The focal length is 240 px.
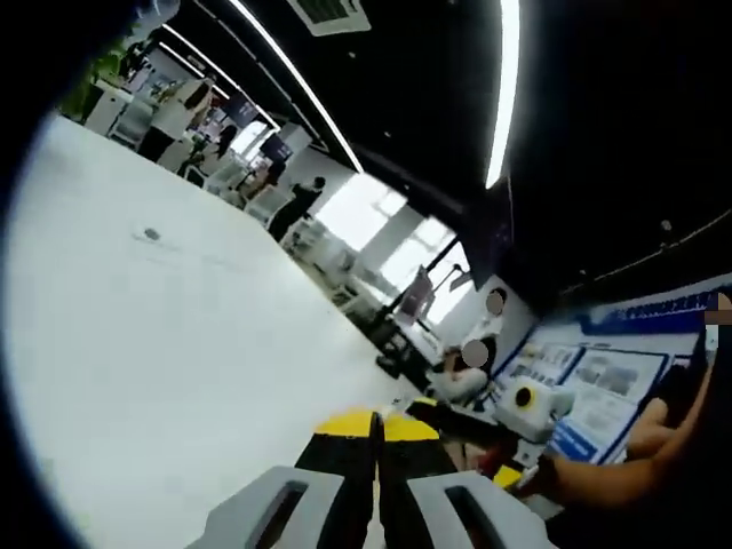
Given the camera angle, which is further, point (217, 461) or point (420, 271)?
point (420, 271)

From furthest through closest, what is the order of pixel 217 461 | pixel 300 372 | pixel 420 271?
pixel 420 271 > pixel 300 372 > pixel 217 461

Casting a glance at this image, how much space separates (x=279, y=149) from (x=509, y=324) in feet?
16.106

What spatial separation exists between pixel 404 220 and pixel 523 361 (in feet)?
11.585

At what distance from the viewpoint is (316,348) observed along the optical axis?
514 mm

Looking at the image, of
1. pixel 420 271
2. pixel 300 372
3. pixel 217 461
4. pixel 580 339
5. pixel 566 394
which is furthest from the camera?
pixel 580 339

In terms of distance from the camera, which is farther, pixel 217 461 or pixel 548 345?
pixel 548 345

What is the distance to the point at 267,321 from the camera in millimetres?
441

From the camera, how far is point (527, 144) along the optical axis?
169.1 centimetres

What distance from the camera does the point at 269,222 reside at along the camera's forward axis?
116.34 inches

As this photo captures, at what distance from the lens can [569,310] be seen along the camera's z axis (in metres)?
2.867

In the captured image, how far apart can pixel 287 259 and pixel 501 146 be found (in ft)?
6.319

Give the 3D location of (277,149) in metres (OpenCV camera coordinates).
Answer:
(-1.469, -2.151, 2.818)

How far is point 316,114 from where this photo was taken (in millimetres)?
4074

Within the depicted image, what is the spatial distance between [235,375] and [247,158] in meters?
6.502

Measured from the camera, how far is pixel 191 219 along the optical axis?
1.574 ft

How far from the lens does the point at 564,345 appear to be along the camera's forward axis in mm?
2296

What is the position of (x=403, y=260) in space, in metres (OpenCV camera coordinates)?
(0.487, -0.730, 4.737)

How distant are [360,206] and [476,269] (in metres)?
4.440

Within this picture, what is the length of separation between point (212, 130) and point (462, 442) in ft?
11.257

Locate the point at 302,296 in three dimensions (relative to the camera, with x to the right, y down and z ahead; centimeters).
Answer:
(-23.3, -0.1, 72.2)

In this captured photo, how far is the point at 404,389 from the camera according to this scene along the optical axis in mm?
707

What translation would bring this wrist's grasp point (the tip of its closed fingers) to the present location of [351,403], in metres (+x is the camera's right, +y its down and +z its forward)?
(-0.048, 0.150, 0.304)

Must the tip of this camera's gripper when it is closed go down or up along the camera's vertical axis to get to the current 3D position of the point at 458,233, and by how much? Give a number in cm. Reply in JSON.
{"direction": "up", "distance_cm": 28.0}

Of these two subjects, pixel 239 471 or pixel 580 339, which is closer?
pixel 239 471

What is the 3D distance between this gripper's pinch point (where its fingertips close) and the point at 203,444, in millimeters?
181

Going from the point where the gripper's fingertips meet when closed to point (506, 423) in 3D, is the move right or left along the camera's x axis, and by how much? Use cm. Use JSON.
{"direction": "right", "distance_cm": 15.3}
